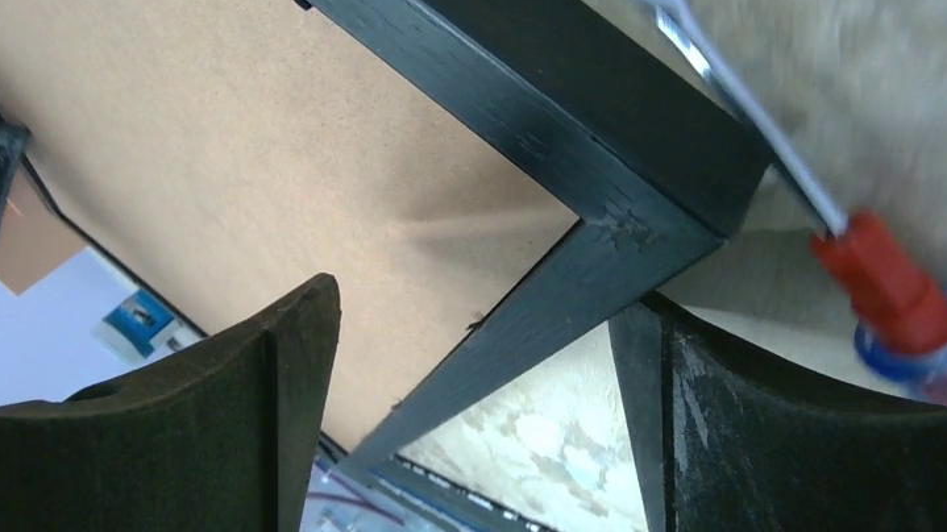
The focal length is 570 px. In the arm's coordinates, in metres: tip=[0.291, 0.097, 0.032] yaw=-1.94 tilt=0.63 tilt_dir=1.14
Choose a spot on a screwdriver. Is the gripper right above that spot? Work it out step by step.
Screwdriver: at (780, 146)
Spot straight below the gripper: (501, 252)
Offset right in the image ≈ 0.050 m
Offset up in the image ≈ 0.059 m
Image right, in the arm's axes = (cos(yaw), sin(yaw)) = (cos(-1.94), sin(-1.94)) = (-0.361, -0.933)
Image up, in the arm's axes = (-sin(yaw), cos(yaw)) = (0.933, -0.361)
Move = offset right × image right + offset up × image up = 0.050 × (-0.361, -0.933) + 0.059 × (0.933, -0.361) = (0.037, -0.068) m
New position = tip + move = (0.291, 0.097) + (0.037, -0.068) = (0.328, 0.029) m
Distance to move = √(0.037² + (-0.068)²) = 0.077 m
Lined up (within 0.02 m)? 0.077 ≥ 0.02, so no
